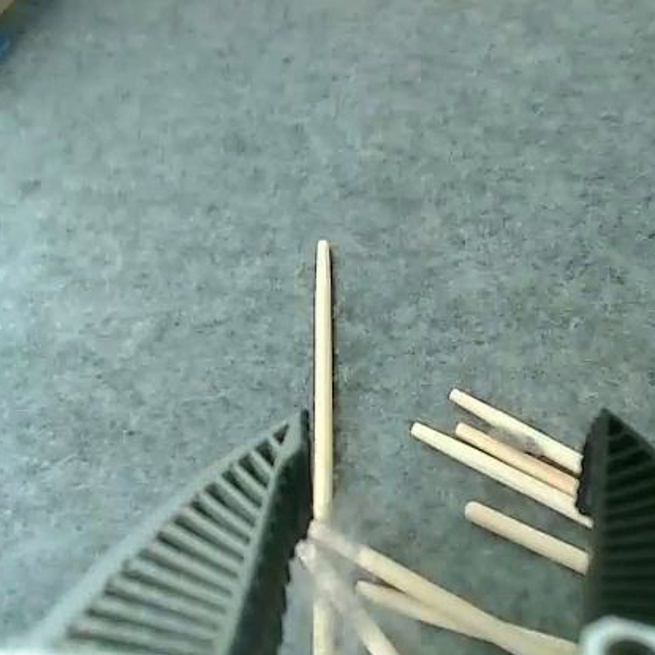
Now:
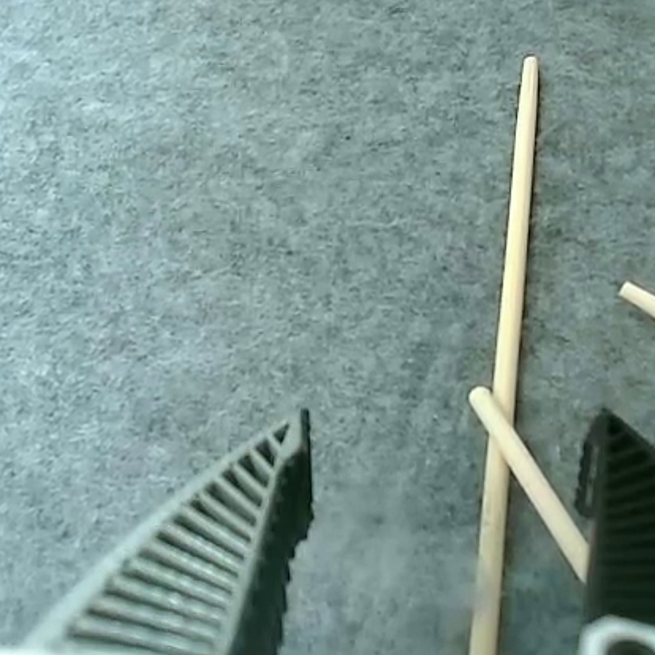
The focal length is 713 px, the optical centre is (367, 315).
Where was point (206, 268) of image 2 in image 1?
[54, 458]
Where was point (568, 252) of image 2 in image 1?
[368, 401]
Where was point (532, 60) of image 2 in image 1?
[324, 243]
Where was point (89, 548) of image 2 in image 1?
out of view
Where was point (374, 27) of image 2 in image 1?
[194, 224]
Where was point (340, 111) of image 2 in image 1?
[169, 300]
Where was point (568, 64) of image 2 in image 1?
[354, 242]
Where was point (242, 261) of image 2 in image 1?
[88, 447]
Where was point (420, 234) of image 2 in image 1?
[244, 402]
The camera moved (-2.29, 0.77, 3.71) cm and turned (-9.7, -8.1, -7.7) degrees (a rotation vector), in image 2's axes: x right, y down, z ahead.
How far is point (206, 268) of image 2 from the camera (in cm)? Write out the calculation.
Match in image 1: (54, 458)
Lens distortion: small
Without the rotation = (54, 458) rotated by (9.7, 8.1, 7.7) degrees = (164, 298)
Disparity in x = 164 - 206 = -42 px
Pixels from centre = 164 - 367 = -203 px
Depth = (focal length * move right - pixels from centre * move ahead) / disparity = (713 * (-2.29) - (-203) * 3.71) / (-42) = (-1632.77 - (-753.13)) / (-42) = -879.64 / (-42) = 20.9 cm
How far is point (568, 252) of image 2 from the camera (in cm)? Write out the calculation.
Match in image 1: (368, 401)
Lens distortion: small
Without the rotation = (368, 401) rotated by (9.7, 8.1, 7.7) degrees = (466, 286)
Disparity in x = 466 - 568 = -102 px
Pixels from centre = 466 - 367 = 99 px
Depth = (focal length * move right - pixels from centre * move ahead) / disparity = (713 * (-2.29) - 99 * 3.71) / (-102) = (-1632.77 - 367.29) / (-102) = -2000.06 / (-102) = 19.6 cm
